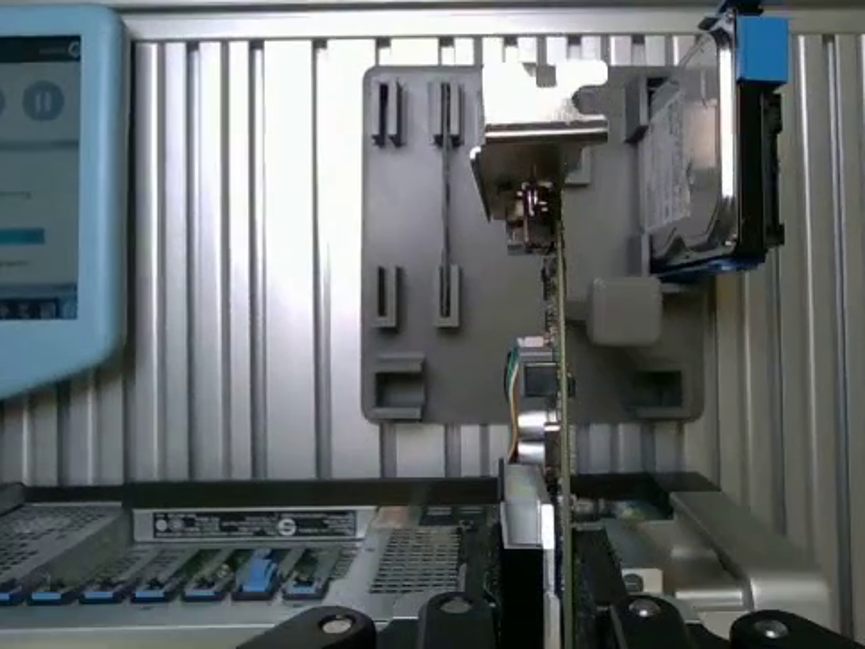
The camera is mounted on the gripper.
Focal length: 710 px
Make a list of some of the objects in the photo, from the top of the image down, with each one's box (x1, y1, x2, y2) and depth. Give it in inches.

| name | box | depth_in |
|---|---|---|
| hard drive | [638, 29, 783, 281] | 11.8 |
| gray plastic holder | [361, 66, 706, 426] | 16.0 |

